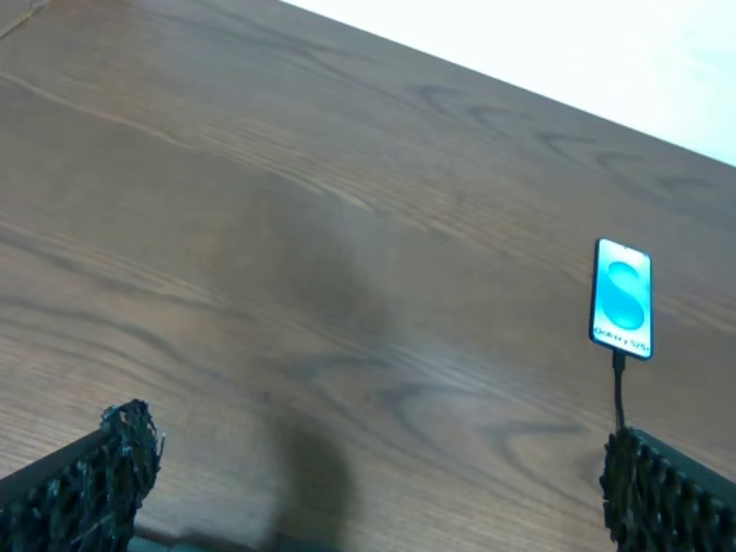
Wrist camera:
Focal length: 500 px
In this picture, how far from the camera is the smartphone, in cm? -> 59.2 centimetres
